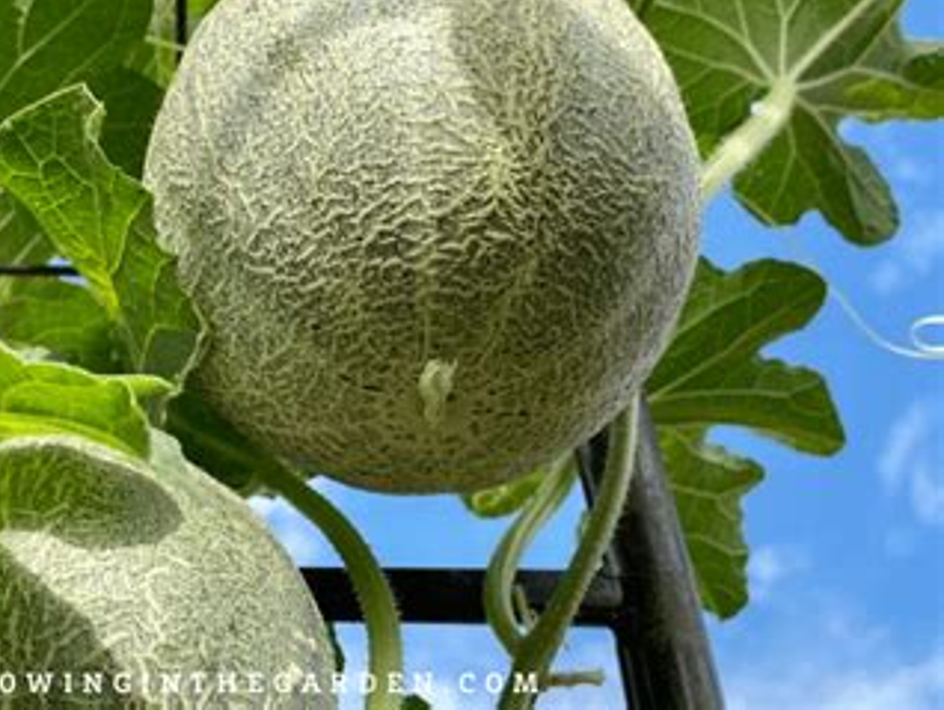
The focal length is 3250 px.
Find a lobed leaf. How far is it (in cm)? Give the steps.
Pixel: (99, 227)
Opposite edges: (28, 111), (185, 372)
Size in pixels = √((185 − 28)² + (372 − 111)²) = 305 px
Actual size ≈ 7.8 cm
Depth = focal length × actual size ÷ size in pixels = 3250 × 7.8 ÷ 305 = 83.1 cm
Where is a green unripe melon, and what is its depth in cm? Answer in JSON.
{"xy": [425, 203], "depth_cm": 79.6}
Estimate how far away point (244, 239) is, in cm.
82.1
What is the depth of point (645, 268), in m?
0.818
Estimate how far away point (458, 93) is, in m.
0.806
